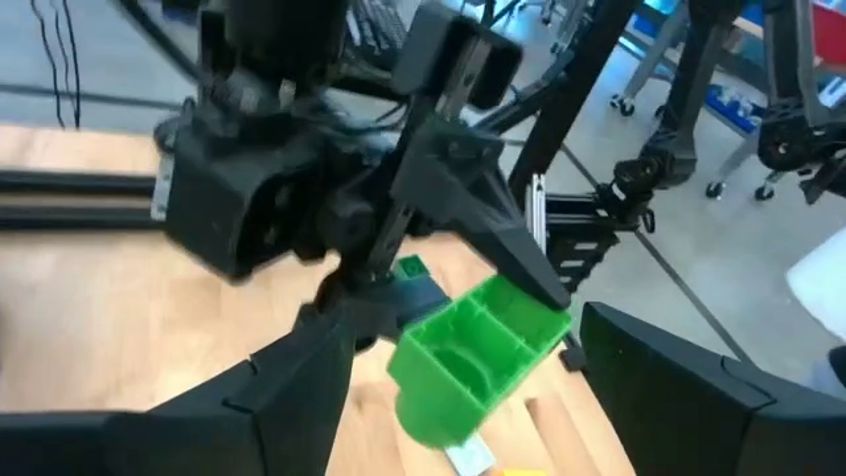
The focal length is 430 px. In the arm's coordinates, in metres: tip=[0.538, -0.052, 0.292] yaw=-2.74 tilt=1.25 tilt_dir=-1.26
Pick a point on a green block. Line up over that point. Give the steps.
Green block: at (477, 347)
Spot straight below the gripper: (443, 362)
Gap right in the picture ≈ 0.014 m
Gap up in the picture ≈ 0.013 m
Picture right, in the arm's axes = (cos(yaw), sin(yaw)) = (cos(-2.74), sin(-2.74)) = (-0.920, -0.391)
Picture up, in the arm's axes = (-sin(yaw), cos(yaw)) = (0.391, -0.920)
Move = gap right × picture right + gap up × picture up = 0.014 × (-0.920, -0.391) + 0.013 × (0.391, -0.920) = (-0.008, -0.017) m
New position = tip + move = (0.538, -0.052) + (-0.008, -0.017) = (0.530, -0.069) m
Distance to move = √((-0.008)² + (-0.017)²) = 0.019 m
Lined up before moving (within 0.02 m)? 0.019 < 0.02, so yes
